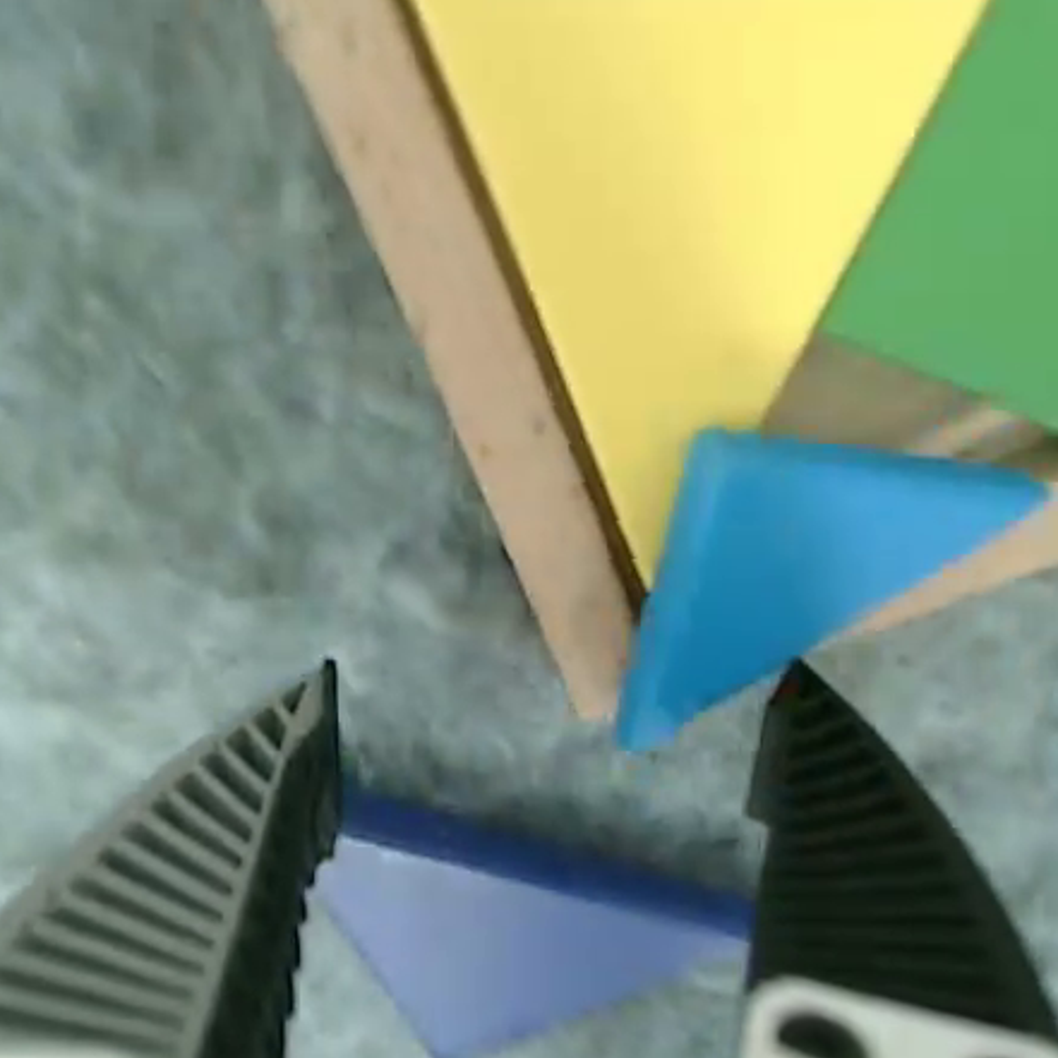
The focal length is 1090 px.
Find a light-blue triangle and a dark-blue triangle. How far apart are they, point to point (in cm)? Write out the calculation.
Light-blue triangle: at (776, 574), depth ≈ 9.7 cm
Dark-blue triangle: at (490, 932), depth ≈ 12.9 cm
Gap across the image ≈ 4.9 cm
Depth gap = 12.9 - 9.7 = 3.2 cm
Distance = sqrt(gap across the image^2 + depth gap^2) = sqrt(4.9^2 + 3.2^2) = 5.9 cm
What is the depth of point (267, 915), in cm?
9.4
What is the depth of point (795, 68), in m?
0.090
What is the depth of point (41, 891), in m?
0.089
